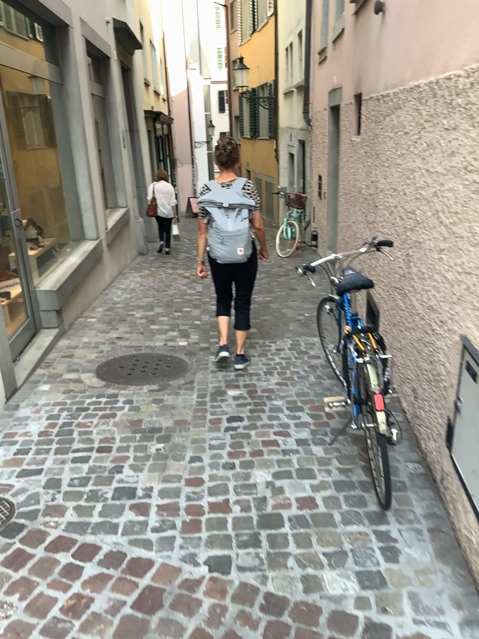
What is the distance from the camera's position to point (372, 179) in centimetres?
402

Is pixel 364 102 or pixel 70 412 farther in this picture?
pixel 364 102

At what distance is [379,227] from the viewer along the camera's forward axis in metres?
3.81

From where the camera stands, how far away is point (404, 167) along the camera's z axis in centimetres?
294

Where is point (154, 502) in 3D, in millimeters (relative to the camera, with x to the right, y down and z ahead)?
(-358, 808, 2277)

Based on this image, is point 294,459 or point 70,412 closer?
point 294,459

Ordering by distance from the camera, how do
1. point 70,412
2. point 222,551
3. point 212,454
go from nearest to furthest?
1. point 222,551
2. point 212,454
3. point 70,412

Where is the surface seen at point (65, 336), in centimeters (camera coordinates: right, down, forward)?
(-148, 21, 454)

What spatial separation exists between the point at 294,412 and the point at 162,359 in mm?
1287

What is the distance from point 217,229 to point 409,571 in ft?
7.51

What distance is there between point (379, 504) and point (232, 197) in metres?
2.08

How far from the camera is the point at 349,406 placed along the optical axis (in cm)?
240

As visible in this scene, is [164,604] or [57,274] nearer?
[164,604]

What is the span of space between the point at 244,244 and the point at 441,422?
6.00ft

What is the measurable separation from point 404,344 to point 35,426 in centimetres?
208

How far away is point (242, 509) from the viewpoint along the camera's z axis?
223cm

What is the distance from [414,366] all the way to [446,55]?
55.7 inches

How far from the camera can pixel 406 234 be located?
2.92 meters

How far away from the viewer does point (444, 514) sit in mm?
2184

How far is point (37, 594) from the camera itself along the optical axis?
71.0 inches

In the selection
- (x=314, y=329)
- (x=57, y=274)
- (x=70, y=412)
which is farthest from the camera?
(x=57, y=274)

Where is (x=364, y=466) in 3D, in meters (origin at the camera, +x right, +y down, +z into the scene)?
(0.59, 0.73, 2.52)

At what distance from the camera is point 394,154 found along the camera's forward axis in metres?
3.19
